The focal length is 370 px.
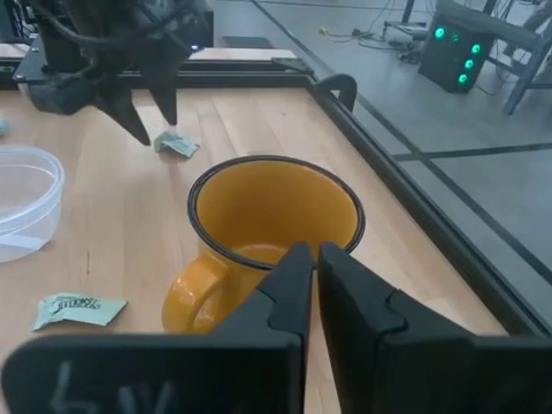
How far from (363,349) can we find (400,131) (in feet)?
8.629

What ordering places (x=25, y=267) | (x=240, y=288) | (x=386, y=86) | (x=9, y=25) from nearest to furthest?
1. (x=240, y=288)
2. (x=25, y=267)
3. (x=9, y=25)
4. (x=386, y=86)

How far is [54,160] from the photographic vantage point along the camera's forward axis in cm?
31.2

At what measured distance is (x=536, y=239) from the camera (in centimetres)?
177.7

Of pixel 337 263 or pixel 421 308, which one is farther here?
pixel 337 263

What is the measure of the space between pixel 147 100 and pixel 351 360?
53.5 centimetres

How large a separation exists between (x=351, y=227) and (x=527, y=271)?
1736 mm

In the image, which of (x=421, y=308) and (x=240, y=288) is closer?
(x=421, y=308)

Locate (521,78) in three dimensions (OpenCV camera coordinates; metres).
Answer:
(2.012, -1.051, 3.034)

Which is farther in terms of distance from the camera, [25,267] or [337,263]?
[25,267]

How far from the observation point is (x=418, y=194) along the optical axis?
40.4 cm

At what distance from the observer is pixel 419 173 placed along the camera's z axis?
2.124 meters

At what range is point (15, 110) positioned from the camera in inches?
18.71

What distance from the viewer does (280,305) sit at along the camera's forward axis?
69 millimetres

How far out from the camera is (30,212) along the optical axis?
0.273 metres

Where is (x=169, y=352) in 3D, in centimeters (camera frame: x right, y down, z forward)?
(-1.0, 1.4, 3.5)

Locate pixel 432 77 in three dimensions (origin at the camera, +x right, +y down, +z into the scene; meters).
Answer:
(1.433, -1.181, 3.398)

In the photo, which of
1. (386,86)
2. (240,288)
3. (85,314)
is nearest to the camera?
(240,288)

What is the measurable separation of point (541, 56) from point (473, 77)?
1.614 feet

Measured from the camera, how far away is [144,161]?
42.1 cm

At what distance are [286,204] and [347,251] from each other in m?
0.088

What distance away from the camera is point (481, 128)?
2.692m

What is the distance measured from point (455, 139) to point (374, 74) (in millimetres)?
1167
